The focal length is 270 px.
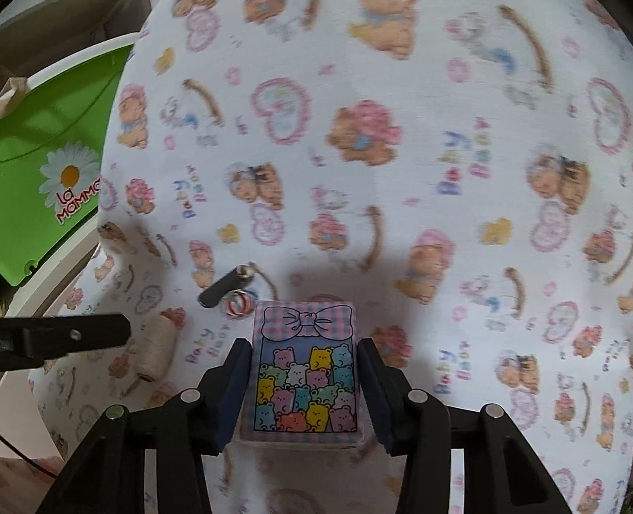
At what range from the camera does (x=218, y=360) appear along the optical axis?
0.16 meters

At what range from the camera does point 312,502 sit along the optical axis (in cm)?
9.3

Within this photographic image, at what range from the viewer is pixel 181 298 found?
205mm

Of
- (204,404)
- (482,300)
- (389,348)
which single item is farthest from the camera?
(389,348)

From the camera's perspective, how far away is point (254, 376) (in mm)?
104

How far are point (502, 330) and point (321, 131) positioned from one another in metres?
0.16

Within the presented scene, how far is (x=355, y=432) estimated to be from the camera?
0.288 ft

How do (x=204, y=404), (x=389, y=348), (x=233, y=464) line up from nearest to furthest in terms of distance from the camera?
(x=204, y=404)
(x=233, y=464)
(x=389, y=348)

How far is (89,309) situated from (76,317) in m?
0.17

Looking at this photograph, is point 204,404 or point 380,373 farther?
point 380,373

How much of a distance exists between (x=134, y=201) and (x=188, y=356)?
0.12 meters

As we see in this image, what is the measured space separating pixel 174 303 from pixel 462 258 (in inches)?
8.49

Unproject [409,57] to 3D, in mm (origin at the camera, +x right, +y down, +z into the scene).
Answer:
(38, -81, 82)

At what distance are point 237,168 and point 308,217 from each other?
2.03 inches

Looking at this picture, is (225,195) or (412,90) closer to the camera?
(412,90)

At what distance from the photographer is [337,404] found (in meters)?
0.10

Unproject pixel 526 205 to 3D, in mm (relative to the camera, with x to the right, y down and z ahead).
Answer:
(101, -27, 98)

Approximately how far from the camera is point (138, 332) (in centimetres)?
18.3

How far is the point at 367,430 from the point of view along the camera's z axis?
0.12 metres

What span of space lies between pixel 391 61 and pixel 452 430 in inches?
5.30

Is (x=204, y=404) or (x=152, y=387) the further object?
(x=152, y=387)

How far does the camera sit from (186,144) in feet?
0.47

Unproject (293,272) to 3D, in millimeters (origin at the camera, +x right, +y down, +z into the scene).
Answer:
(-15, 10, 174)
